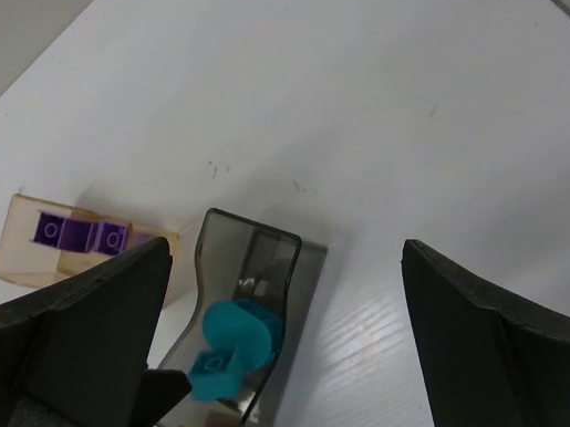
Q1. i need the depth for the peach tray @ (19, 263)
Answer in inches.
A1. Its depth is about 17.1 in.

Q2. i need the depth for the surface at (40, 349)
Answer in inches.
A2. Its depth is about 3.2 in.

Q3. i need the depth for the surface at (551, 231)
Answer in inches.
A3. Its depth is about 11.0 in.

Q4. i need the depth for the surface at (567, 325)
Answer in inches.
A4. Its depth is about 3.0 in.

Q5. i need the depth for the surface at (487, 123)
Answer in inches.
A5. Its depth is about 12.0 in.

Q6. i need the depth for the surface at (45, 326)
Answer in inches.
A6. Its depth is about 3.2 in.

